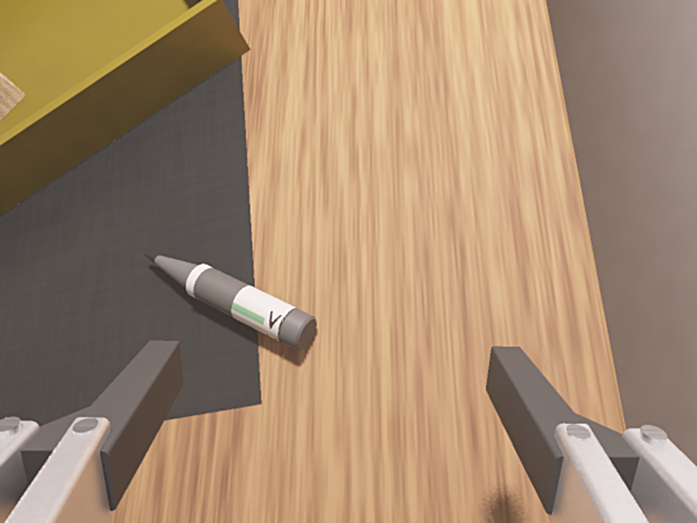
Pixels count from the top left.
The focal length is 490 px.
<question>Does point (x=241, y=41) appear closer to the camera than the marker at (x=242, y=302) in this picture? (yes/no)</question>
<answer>no</answer>
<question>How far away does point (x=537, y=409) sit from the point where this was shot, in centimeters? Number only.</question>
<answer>10.8</answer>
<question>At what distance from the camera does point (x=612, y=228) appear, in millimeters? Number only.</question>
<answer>704</answer>
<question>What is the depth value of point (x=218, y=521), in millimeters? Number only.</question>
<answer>202</answer>
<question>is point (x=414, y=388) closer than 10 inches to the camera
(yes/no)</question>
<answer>yes</answer>
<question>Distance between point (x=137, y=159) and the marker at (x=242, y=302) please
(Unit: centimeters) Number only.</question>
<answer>12.8</answer>
